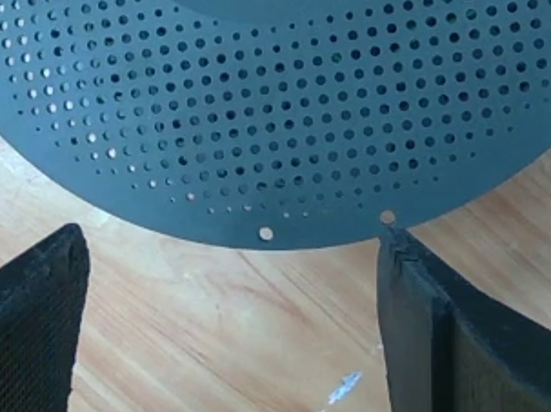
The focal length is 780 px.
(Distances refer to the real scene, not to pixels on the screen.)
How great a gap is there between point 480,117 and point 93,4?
98 millimetres

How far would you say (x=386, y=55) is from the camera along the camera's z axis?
18.2cm

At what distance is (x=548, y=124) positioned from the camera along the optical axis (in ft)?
0.59

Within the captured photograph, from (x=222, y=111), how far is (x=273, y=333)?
4.05 inches

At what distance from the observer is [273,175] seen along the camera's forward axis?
189 millimetres

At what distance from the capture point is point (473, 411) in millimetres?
83

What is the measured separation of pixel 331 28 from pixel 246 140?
0.03 metres

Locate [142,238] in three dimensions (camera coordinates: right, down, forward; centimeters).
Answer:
(-4.6, 1.1, 27.0)

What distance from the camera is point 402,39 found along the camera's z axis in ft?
0.59

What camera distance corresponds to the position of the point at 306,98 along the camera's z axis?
0.19 meters

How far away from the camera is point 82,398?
0.927 feet

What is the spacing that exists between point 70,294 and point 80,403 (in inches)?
6.45

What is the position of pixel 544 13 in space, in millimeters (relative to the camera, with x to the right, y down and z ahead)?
(61, -44, 175)

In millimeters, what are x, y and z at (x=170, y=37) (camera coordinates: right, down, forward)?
(-26, -42, 189)

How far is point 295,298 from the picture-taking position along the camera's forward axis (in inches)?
10.42

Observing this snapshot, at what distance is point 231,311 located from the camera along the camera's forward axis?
269 mm
